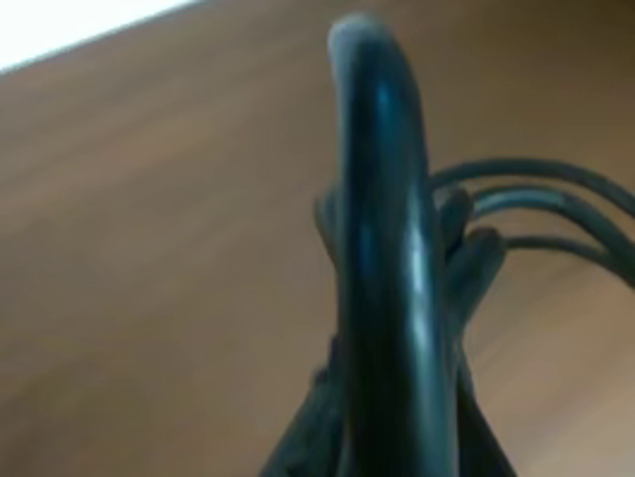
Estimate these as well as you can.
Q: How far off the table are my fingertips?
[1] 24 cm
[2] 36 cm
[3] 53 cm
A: [2] 36 cm
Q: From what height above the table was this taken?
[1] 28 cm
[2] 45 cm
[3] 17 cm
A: [2] 45 cm
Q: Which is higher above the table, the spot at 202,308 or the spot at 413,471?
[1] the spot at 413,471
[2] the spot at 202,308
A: [1] the spot at 413,471
